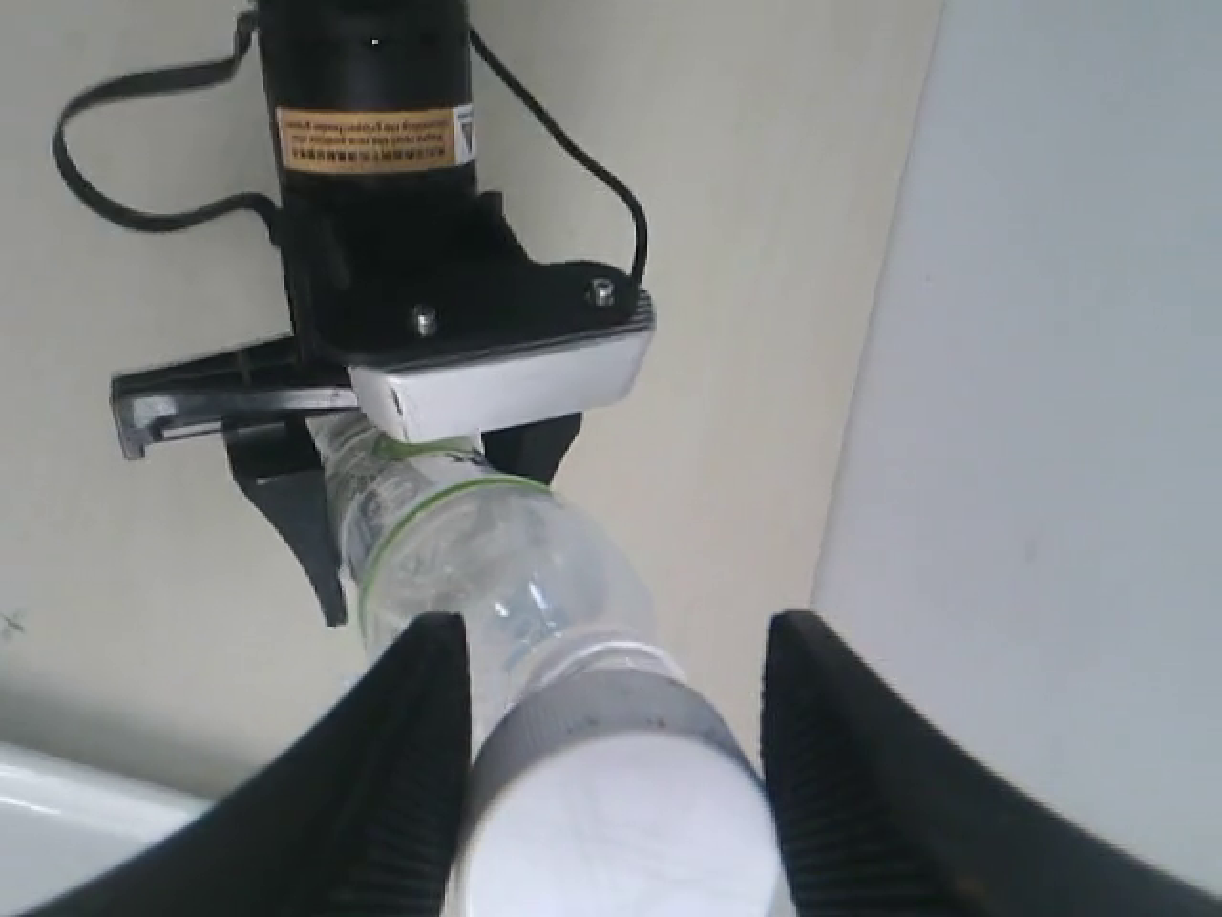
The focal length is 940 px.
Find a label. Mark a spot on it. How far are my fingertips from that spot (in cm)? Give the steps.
Where the fingertips would meet: at (621, 684), depth ≈ 12.0 cm
Label: at (319, 142), depth ≈ 24.4 cm
Forward = object depth - fingertip depth = 24.4 - 12.0 = 12.4 cm
Right of the fingertips ≈ -7.6 cm
Down from the fingertips ≈ -10.5 cm
Distance = sqrt(forward^2 + right^2 + down^2) = sqrt(12.4^2 + (-7.6)^2 + (-10.5)^2) = 17.9 cm
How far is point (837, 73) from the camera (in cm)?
57.3
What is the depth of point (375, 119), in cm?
24.3
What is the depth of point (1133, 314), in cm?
41.7
